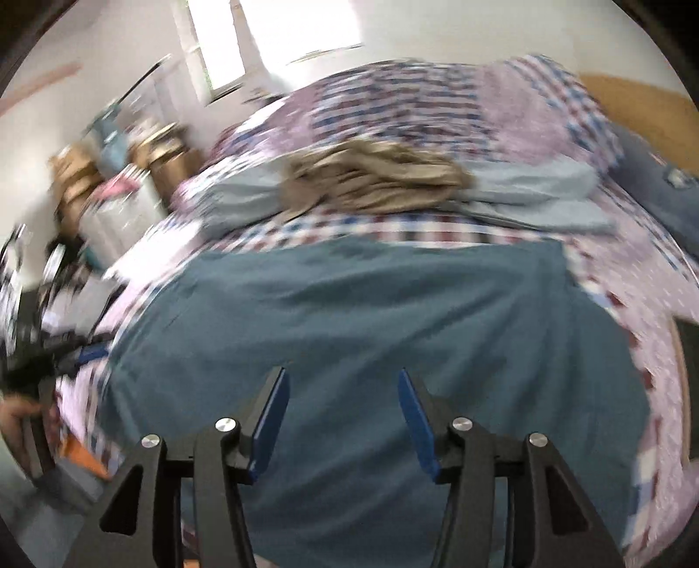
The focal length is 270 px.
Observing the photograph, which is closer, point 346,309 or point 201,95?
point 346,309

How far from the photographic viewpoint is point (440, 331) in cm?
18.1

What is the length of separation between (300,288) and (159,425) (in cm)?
19.8

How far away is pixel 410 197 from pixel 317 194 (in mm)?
201

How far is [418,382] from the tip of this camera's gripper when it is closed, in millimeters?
42

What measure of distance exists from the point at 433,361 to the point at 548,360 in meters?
0.09

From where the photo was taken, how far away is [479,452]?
5.9 centimetres

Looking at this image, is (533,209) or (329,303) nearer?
(329,303)

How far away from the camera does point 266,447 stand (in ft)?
0.24

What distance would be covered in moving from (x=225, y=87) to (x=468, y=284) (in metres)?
1.74

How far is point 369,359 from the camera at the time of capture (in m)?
0.18

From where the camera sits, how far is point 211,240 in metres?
0.53

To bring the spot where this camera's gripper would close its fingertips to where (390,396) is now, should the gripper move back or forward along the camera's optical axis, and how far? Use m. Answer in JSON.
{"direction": "forward", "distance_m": 0.031}

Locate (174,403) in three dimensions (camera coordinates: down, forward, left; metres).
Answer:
(0.095, 0.204, 0.162)

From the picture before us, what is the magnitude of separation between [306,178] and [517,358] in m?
0.49

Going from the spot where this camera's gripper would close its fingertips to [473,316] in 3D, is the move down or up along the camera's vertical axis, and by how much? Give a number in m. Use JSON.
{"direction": "up", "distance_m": 0.027}

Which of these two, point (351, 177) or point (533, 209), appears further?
point (351, 177)

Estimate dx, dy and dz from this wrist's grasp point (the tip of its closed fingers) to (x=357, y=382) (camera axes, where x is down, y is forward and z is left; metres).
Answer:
(0.015, 0.042, -0.007)

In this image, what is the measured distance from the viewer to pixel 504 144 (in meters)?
0.52

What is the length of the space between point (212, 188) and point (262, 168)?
130 millimetres

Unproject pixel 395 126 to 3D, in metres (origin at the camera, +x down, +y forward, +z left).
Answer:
(-0.515, 0.653, -0.147)

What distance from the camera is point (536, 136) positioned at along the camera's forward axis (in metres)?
0.47

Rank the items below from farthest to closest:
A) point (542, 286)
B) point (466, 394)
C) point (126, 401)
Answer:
point (126, 401), point (542, 286), point (466, 394)

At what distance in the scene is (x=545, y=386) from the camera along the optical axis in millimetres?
131

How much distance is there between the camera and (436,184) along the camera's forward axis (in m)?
0.36

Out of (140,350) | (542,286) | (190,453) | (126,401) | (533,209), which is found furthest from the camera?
(533,209)

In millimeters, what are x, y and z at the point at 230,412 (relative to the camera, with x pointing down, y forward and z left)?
(84, 182, 89)
